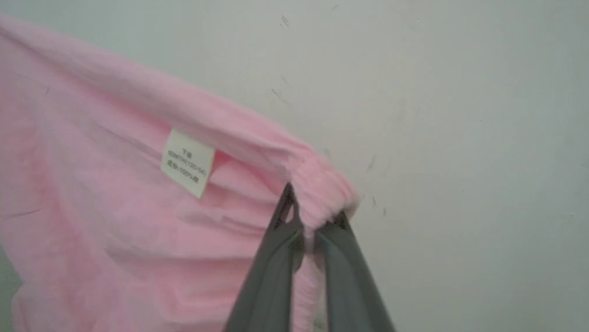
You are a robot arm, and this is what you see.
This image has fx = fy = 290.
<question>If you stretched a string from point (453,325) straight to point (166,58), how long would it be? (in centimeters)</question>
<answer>60.4cm.</answer>
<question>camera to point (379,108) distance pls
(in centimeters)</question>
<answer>33.8cm.</answer>
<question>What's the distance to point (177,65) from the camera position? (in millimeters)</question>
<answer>459mm.</answer>
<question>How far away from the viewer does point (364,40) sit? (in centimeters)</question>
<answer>33.3cm.</answer>
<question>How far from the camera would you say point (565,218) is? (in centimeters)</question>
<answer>28.0cm.</answer>
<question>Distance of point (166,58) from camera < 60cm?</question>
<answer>Yes.</answer>
